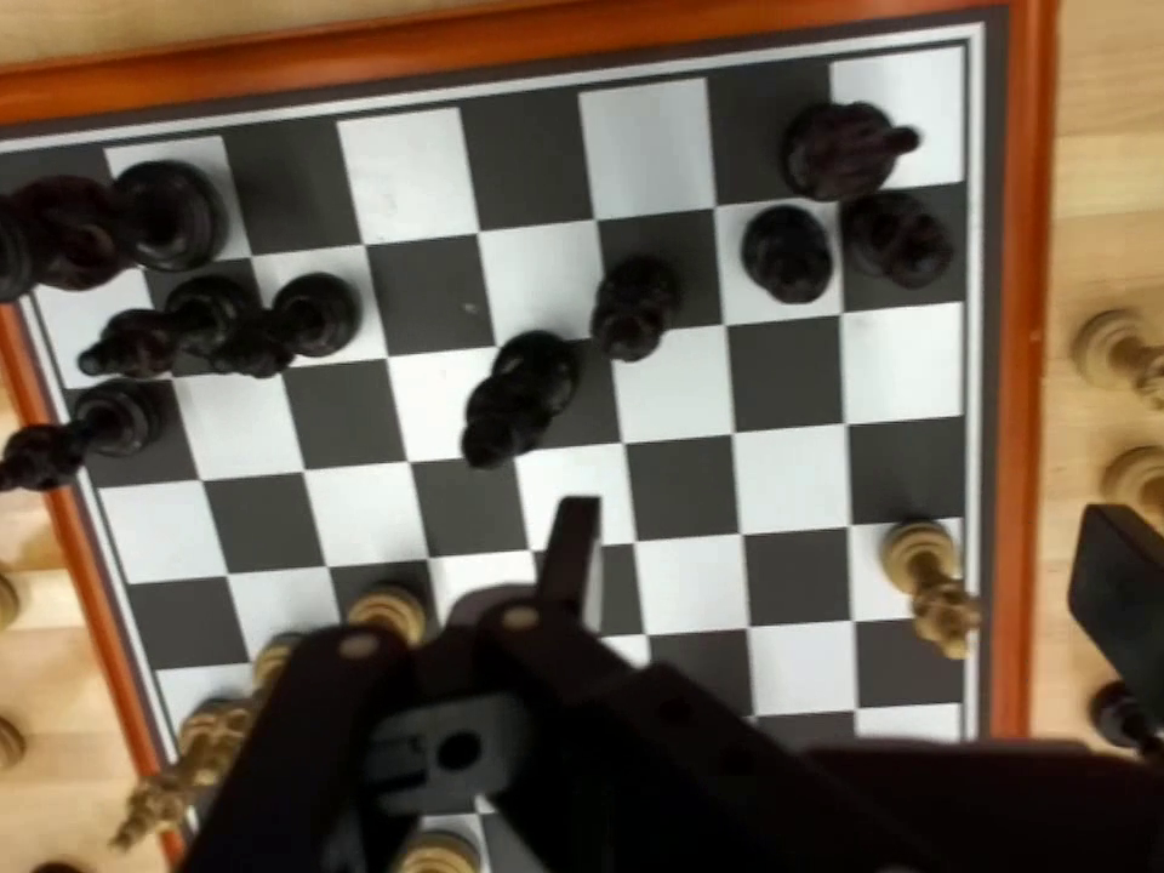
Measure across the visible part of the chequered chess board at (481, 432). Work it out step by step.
Actual size ≈ 33.4 cm
Edges: (80, 481), (990, 372)
Apparent size = sqrt((990 - 80)^2 + (481 - 372)^2) = 917 px
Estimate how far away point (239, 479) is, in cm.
33.0
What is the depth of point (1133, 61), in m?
0.289
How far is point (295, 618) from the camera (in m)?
0.349
